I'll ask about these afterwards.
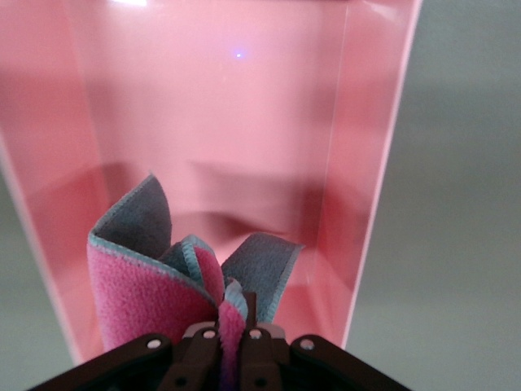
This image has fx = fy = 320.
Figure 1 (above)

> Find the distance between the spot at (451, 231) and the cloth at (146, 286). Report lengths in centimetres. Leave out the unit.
34.7
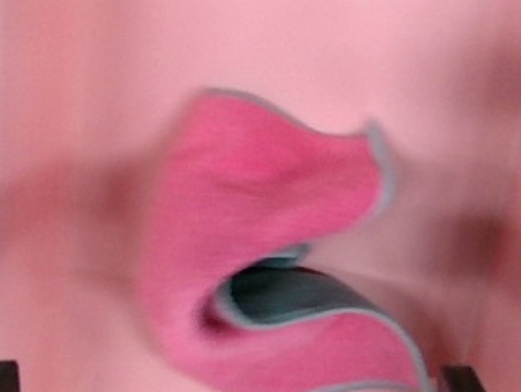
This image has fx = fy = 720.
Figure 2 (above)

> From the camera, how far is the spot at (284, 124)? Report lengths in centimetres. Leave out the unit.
35.0
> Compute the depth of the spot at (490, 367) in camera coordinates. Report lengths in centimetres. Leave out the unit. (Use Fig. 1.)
47.7
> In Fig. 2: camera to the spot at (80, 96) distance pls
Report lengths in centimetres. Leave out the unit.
34.3
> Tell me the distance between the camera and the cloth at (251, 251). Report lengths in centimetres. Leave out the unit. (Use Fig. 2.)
34.8
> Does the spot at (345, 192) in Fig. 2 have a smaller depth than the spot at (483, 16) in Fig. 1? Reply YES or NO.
NO
